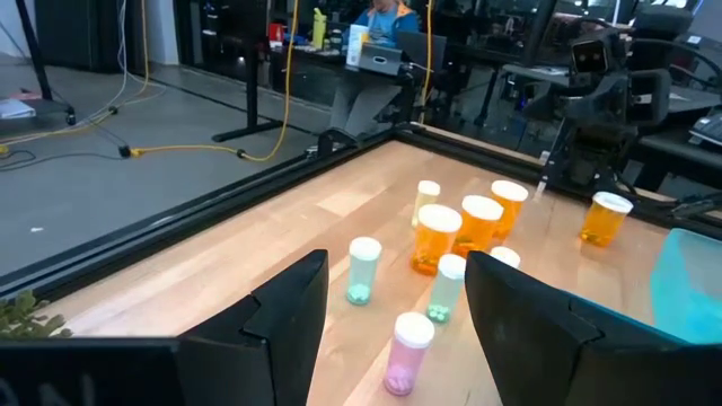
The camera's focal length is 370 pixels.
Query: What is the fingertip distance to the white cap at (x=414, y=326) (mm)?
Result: 147 millimeters
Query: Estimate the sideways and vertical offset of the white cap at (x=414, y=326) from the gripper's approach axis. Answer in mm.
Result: right by 23 millimeters, down by 102 millimeters
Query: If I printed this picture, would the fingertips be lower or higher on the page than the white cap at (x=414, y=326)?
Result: higher
